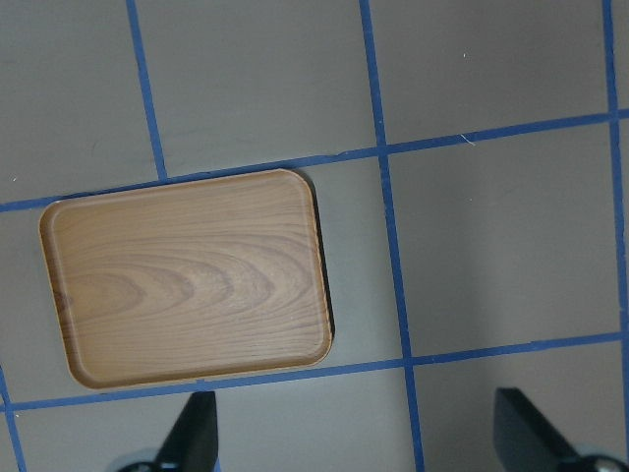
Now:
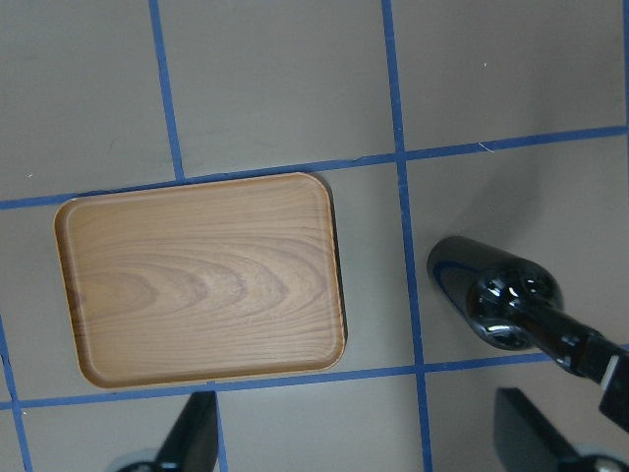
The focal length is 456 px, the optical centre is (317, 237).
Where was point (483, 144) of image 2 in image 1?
[464, 135]
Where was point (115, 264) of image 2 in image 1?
[101, 265]
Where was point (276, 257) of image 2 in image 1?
[261, 254]
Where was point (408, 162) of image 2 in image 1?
[390, 156]
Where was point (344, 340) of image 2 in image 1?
[331, 335]
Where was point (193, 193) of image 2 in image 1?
[176, 192]
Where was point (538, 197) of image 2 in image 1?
[520, 187]
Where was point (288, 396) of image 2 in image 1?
[277, 393]
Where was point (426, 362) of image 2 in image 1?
[413, 355]
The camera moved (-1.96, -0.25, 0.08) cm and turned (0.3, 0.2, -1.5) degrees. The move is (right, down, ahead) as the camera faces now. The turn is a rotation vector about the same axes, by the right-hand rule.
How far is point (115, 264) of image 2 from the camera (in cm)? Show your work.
Same point in image 1: (101, 265)
Lens distortion: small
Corrected for the turn = (101, 265) rotated by (-0.3, -0.2, 1.5) degrees = (98, 262)
Disparity in x = 98 - 115 = -17 px
Pixels from centre = 98 - 317 = -219 px
Depth = (focal length * move right - pixels from centre * move ahead) / disparity = (456 * (-1.96) - (-219) * 0.08) / (-17) = (-893.76 - (-17.52)) / (-17) = -876.24 / (-17) = 51.5 cm
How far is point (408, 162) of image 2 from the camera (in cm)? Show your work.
Same point in image 1: (390, 156)
Lens distortion: small
Corrected for the turn = (390, 156) rotated by (-0.3, -0.2, 1.5) degrees = (390, 160)
Disparity in x = 390 - 408 = -18 px
Pixels from centre = 390 - 317 = 73 px
Depth = (focal length * move right - pixels from centre * move ahead) / disparity = (456 * (-1.96) - 73 * 0.08) / (-18) = (-893.76 - 5.84) / (-18) = -899.6 / (-18) = 50.0 cm
